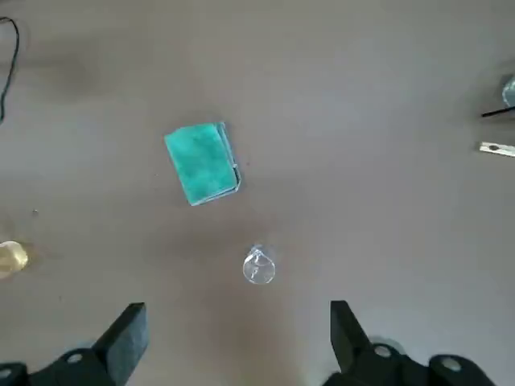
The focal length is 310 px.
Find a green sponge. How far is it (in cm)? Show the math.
Position in the image: (199, 148)
Edges: (192, 126), (216, 198)
Span in pixels = sqrt((216 - 192)**2 + (198 - 126)**2) = 76 px
Physical span ~ 14.6 cm
Depth = focal length * physical span / span in pixels = 310 * 14.6 / 76 = 59.6 cm
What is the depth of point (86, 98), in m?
0.618
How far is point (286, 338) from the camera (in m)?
0.671
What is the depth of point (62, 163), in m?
0.644
